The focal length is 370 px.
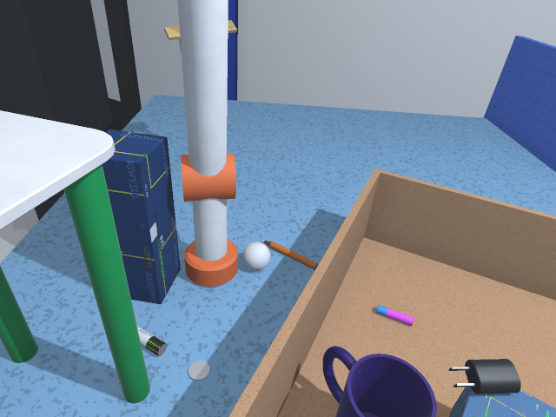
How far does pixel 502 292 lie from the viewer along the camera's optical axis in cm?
51.1

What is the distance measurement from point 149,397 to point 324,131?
75.1 cm

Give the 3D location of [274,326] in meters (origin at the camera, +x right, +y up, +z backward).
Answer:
(-0.005, -0.139, -0.441)

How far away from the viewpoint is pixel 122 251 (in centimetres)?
41.4

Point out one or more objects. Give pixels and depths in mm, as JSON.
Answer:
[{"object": "mug", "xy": [379, 387], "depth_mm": 332}, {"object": "ball", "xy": [256, 255], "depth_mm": 493}, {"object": "battery", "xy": [394, 314], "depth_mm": 452}]

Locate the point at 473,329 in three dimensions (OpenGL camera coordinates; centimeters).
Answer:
(23.8, -14.8, -45.4)

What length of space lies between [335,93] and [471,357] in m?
2.39

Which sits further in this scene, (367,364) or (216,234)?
(216,234)

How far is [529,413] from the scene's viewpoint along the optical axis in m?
0.30

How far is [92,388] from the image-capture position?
36.4cm

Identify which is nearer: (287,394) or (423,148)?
(287,394)

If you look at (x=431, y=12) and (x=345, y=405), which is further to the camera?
(x=431, y=12)

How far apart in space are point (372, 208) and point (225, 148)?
0.27m

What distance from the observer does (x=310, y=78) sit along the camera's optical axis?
263.5 cm

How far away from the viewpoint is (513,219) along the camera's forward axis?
0.48 metres

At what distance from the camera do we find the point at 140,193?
0.37 metres

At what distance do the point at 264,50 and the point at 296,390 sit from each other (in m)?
2.69

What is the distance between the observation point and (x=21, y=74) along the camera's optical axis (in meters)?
2.24
